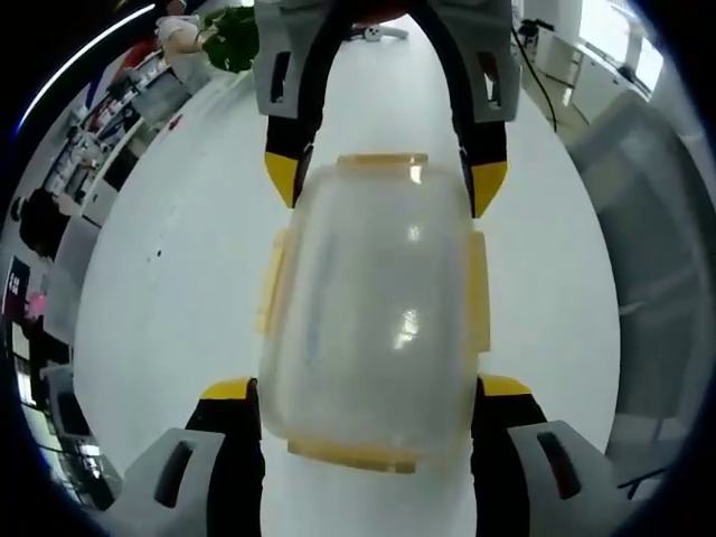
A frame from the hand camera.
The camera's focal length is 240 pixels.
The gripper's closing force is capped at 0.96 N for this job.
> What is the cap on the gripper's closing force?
The closing force is capped at 0.96 N.
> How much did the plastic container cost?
The photo can't tell me that.
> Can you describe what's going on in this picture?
Gripper fingers with yellow tips surround a pale plastic container with yellowish clips, above a white tabletop. The wide, round view also takes in a cluttered room, with people and shelves on the left and bright windows at the upper right.
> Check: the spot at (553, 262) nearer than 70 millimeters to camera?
no
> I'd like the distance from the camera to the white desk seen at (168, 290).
By my estimate, the white desk seen at (168, 290) is 233 millimeters from the camera.
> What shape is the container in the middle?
It is roughly a rectangle with rounded corners.
